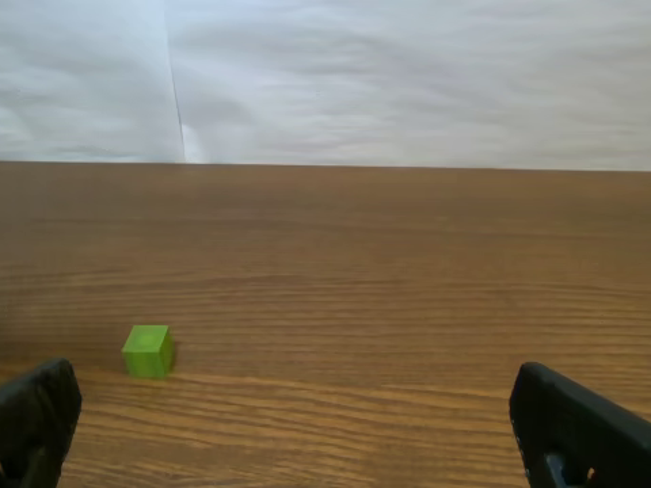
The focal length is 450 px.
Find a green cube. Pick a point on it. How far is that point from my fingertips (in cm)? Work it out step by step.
Where the fingertips would meet: at (293, 385), depth ≈ 9.9 cm
Green cube: at (148, 350), depth ≈ 30.5 cm
Forward = object depth - fingertip depth = 30.5 - 9.9 = 20.6 cm
Right of the fingertips ≈ -9.9 cm
Down from the fingertips ≈ 4.0 cm
Straight-line distance = √(forward² + right² + down²) = √(20.6² + (-9.9)² + 4.0²) = 23.2 cm
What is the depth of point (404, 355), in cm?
32.8
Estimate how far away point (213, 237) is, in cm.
47.7
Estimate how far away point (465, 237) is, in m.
0.46
